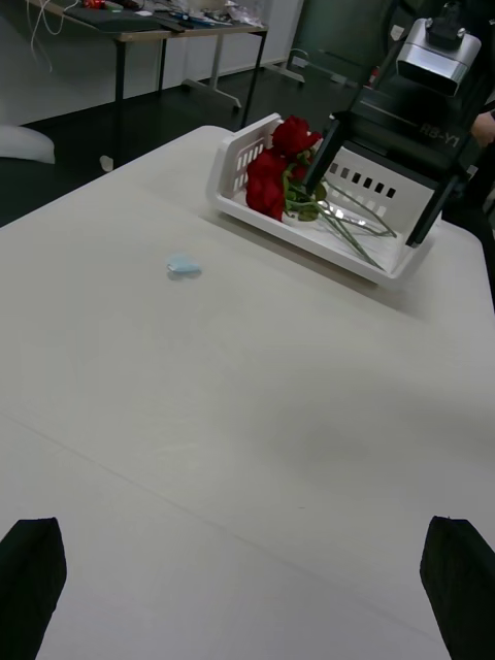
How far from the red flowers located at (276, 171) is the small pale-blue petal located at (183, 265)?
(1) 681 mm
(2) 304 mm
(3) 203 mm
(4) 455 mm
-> (2)
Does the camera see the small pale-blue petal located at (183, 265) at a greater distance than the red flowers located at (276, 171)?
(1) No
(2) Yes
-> (1)
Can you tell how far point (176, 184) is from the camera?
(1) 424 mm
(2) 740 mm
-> (2)
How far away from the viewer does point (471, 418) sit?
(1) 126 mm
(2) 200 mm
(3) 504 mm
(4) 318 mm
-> (3)
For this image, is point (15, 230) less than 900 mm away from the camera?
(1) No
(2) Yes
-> (2)
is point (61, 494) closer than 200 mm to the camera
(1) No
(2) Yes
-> (1)
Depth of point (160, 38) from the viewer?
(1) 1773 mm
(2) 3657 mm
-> (1)
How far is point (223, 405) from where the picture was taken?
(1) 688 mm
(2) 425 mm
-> (2)
